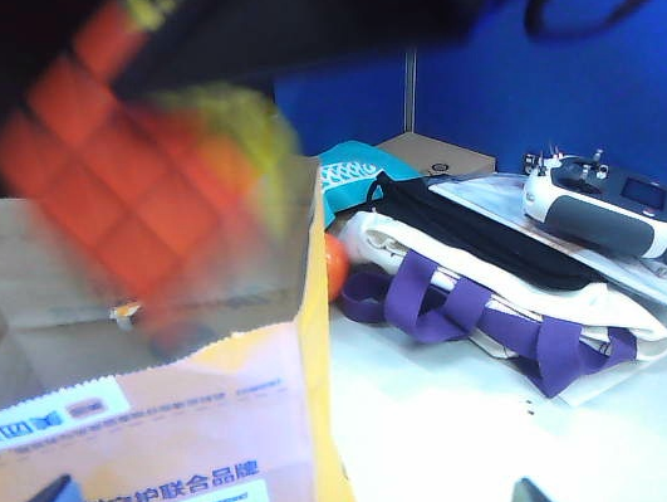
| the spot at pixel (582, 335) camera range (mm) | 491 |
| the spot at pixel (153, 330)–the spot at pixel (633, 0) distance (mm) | 632 |
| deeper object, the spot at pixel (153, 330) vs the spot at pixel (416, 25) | spot at pixel (153, 330) |
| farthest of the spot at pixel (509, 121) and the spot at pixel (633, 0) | spot at pixel (509, 121) |
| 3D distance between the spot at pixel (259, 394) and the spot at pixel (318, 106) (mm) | 671 |
